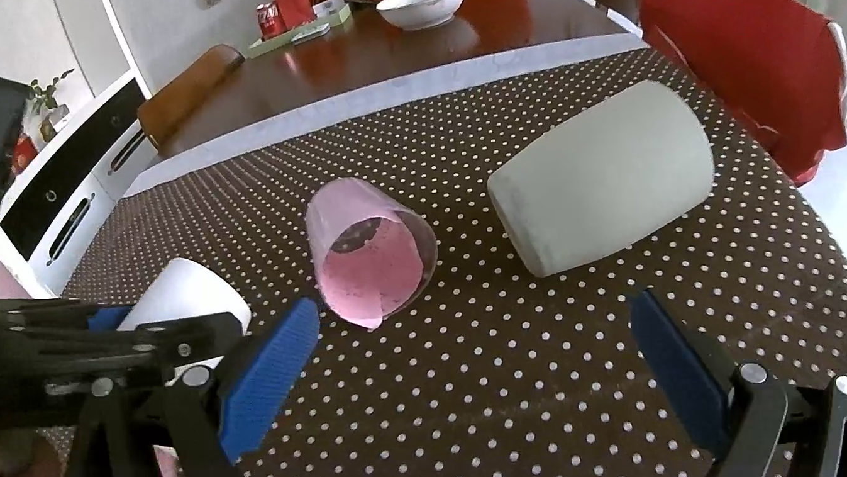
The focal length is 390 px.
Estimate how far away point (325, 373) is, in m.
0.188
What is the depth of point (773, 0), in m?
0.318
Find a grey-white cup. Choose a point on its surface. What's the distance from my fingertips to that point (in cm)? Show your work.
Where the fingertips would meet: at (476, 290), depth ≈ 12.9 cm
Grey-white cup: at (603, 199), depth ≈ 17.0 cm
Ahead = object depth − fingertip depth = 17.0 − 12.9 = 4.1 cm
Right of the fingertips ≈ 5.9 cm
Down from the fingertips ≈ -2.9 cm
Distance = √(ahead² + right² + down²) = √(4.1² + 5.9² + (-2.9)²) = 7.7 cm
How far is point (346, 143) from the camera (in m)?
0.379
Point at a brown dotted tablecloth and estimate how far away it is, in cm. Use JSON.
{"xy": [534, 425], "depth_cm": 14.9}
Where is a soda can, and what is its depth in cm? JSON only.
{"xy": [270, 19], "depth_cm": 93.9}
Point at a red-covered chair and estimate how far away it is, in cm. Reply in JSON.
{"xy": [748, 67], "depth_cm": 37.3}
